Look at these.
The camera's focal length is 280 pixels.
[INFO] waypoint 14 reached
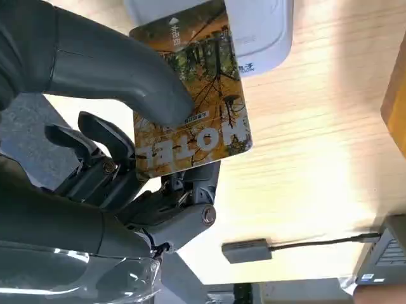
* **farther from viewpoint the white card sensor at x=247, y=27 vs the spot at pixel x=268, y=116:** spot at pixel x=268, y=116
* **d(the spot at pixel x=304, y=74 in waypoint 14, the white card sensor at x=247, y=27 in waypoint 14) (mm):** 75
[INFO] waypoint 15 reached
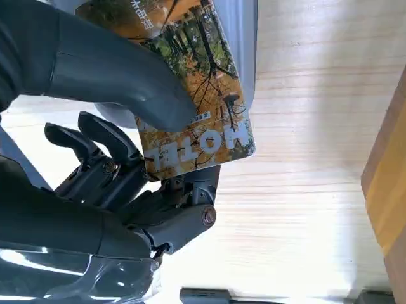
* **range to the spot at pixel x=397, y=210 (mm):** 150
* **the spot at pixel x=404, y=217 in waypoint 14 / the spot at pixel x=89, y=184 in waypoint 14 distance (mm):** 372
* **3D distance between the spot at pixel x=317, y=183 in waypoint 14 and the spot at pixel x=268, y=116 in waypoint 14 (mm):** 122
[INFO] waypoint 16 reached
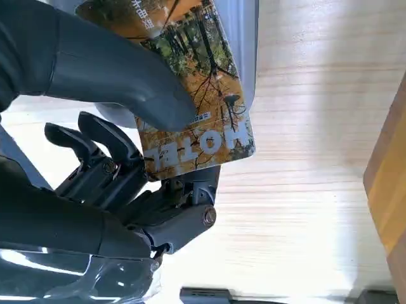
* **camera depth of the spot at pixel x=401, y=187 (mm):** 148
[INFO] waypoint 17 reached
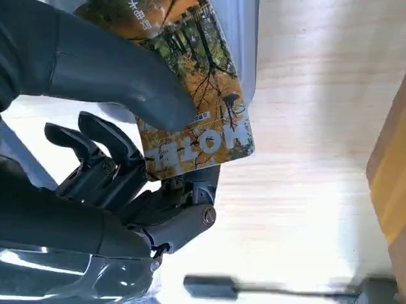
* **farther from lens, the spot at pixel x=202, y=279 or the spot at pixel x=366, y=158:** spot at pixel x=202, y=279
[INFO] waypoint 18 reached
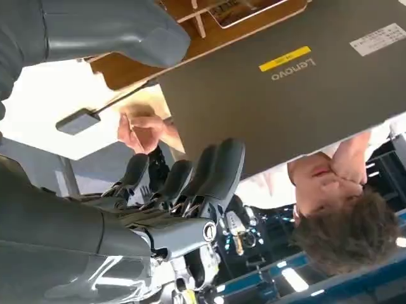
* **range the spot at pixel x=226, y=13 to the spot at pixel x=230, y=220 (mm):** 4072
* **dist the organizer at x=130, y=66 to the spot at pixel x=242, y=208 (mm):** 4060
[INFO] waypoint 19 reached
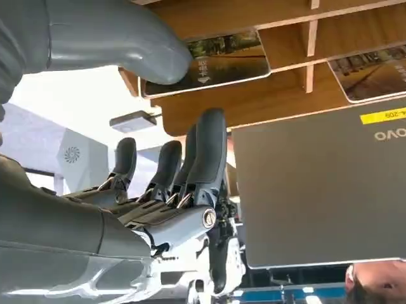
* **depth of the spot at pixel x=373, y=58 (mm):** 142
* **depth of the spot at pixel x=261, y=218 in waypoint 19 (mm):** 285
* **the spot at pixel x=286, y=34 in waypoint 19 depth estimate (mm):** 161
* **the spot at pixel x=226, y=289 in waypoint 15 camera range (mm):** 367
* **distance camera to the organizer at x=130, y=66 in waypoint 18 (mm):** 246
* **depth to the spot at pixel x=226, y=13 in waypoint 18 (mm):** 210
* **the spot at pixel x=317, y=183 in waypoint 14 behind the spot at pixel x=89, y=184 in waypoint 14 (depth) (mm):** 169
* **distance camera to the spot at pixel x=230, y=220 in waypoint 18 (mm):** 4101
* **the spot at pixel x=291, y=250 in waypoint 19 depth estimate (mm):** 264
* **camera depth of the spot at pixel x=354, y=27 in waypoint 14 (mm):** 189
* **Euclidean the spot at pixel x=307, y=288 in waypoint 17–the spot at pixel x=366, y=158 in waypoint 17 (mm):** 222
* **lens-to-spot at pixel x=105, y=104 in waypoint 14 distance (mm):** 239
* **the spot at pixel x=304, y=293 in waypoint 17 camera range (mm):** 342
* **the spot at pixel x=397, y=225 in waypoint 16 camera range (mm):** 151
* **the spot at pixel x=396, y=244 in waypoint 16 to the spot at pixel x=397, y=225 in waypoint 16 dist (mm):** 11
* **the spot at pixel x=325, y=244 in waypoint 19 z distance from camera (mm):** 260
